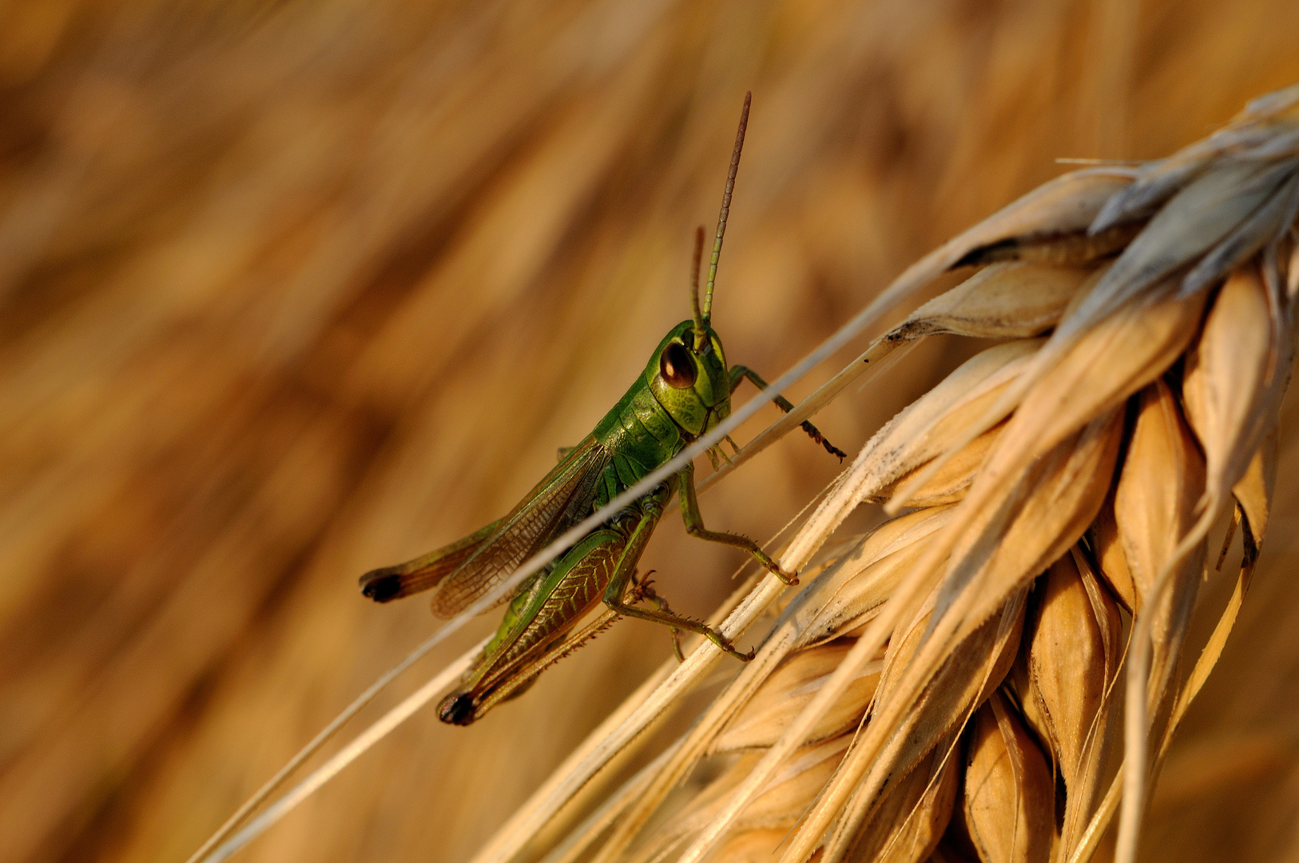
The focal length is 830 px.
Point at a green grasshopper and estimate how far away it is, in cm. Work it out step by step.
Location: (574, 497)
Edge pixels: (439, 715), (746, 97)
Apparent span = sqrt((746 - 439)^2 + (715 - 97)^2) = 690 px
True span ≈ 3.1 cm
Depth = focal length * true span / apparent span = 830 * 3.1 / 690 = 3.7 cm
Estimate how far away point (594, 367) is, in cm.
4.1
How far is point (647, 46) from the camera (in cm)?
3.7
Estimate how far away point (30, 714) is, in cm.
3.4
